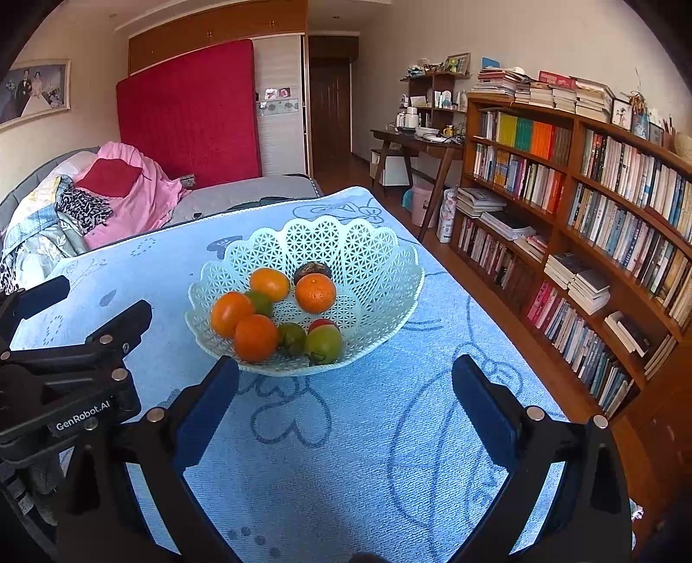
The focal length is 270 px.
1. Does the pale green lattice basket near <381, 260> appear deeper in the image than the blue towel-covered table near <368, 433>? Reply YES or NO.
YES
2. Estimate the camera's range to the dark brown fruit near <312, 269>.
281 millimetres
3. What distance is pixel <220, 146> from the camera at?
2420 millimetres
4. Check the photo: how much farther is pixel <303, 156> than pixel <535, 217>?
1879 millimetres
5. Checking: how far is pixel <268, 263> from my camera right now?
307 millimetres
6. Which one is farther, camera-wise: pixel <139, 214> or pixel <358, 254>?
Pixel <139, 214>
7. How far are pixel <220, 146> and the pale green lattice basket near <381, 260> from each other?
2956 millimetres
